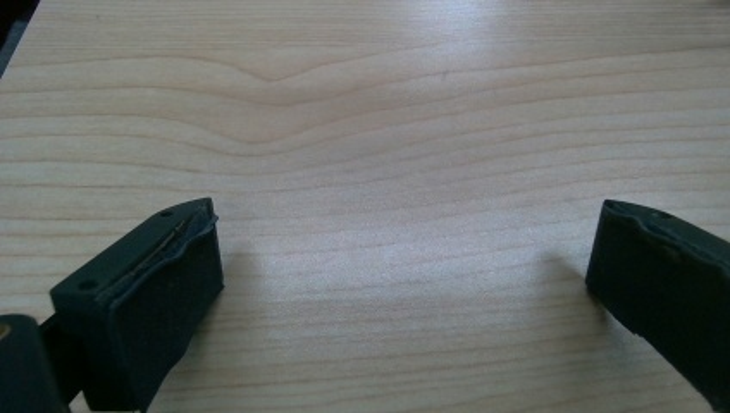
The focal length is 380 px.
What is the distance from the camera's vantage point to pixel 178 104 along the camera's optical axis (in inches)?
4.73

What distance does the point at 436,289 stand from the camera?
9.6cm

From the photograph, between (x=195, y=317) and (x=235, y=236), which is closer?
(x=195, y=317)

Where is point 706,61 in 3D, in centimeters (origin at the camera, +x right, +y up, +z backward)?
(11.6, 5.0, -12.6)

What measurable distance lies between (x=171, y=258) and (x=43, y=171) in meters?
0.078

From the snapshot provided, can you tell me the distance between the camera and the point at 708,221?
10.3cm

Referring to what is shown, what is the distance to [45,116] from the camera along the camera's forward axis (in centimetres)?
11.9

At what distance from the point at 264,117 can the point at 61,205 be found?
0.063 meters

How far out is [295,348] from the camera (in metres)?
0.090

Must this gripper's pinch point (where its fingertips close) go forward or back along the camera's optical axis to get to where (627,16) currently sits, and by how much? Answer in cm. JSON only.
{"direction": "forward", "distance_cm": 2.4}

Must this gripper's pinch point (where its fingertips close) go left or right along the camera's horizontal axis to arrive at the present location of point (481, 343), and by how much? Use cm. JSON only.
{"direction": "right", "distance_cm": 1.8}

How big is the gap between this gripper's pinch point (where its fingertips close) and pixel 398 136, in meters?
0.024

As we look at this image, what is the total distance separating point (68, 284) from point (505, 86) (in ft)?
0.406

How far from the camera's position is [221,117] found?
118 millimetres

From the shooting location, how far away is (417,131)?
115mm

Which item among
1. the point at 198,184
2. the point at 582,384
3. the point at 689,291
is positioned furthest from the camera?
the point at 198,184

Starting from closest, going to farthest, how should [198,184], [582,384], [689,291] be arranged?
[689,291] → [582,384] → [198,184]

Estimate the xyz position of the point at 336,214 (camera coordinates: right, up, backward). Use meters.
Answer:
(-0.008, -0.002, -0.104)

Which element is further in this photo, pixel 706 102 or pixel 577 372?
pixel 706 102

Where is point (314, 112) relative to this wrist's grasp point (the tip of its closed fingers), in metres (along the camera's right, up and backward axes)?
(-0.026, 0.032, -0.007)

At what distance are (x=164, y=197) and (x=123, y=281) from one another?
5.6 cm

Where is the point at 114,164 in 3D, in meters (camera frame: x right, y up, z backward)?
(-0.075, 0.013, -0.111)

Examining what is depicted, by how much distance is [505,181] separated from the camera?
0.108 metres

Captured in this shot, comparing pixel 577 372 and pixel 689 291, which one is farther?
pixel 577 372

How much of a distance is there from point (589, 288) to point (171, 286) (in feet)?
0.316

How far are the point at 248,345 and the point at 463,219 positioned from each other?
0.065 meters

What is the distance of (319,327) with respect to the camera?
9.2 centimetres
